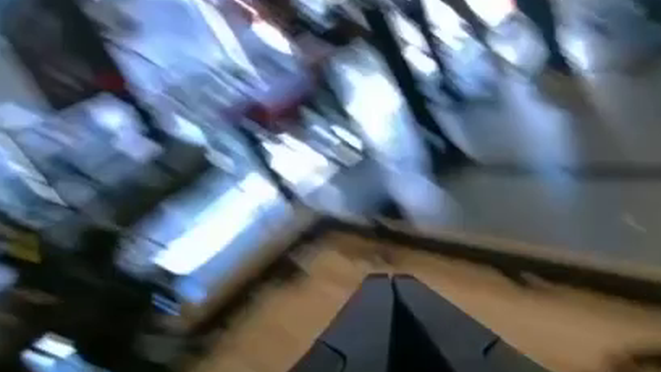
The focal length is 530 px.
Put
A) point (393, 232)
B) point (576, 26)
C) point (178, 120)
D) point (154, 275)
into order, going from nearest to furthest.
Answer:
point (154, 275), point (393, 232), point (178, 120), point (576, 26)

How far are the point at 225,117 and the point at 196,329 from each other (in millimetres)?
2065

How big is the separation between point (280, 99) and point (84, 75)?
3.294 ft

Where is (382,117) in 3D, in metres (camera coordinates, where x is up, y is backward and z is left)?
(0.369, -2.862, -0.281)

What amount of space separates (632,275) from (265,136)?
235.1 centimetres

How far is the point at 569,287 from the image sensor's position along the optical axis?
1.663ft

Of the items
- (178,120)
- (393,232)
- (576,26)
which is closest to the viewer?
(393,232)

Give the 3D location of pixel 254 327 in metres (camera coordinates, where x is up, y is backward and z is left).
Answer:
(-0.198, -0.732, 0.106)

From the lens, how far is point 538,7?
2.932m

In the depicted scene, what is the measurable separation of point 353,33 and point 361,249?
2.310 m

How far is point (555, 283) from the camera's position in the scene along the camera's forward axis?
518 mm

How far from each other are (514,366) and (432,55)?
2.969 m

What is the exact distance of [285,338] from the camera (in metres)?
0.673

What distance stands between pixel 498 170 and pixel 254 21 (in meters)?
1.525

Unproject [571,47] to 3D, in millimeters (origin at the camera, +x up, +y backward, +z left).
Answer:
(778, -2954, -1360)

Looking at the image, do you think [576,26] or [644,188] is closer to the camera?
[644,188]

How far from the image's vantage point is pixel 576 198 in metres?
2.001

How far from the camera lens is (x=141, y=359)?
73.3cm

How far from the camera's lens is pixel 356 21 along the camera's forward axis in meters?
2.872

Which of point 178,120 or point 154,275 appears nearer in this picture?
point 154,275

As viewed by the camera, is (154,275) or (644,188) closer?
(154,275)

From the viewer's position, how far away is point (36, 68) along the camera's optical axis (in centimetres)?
267.1

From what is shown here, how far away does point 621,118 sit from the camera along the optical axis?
229.7 cm
